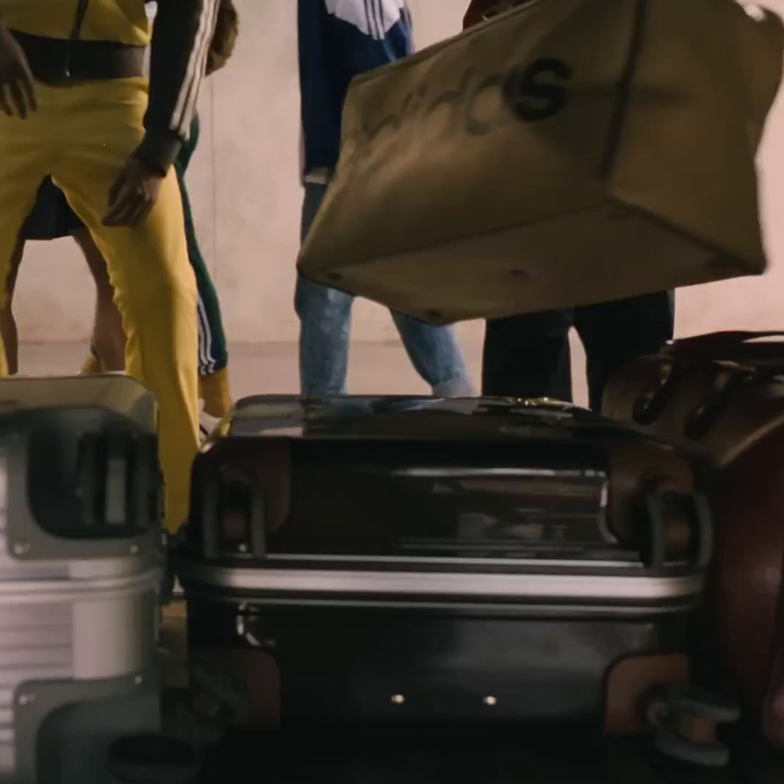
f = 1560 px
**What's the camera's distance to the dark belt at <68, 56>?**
2368 mm

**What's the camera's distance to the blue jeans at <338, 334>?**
3281 mm

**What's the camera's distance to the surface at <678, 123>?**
1845 mm

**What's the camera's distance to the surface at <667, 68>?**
1857 mm

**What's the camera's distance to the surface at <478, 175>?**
1923 mm

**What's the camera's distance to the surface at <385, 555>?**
1767 mm

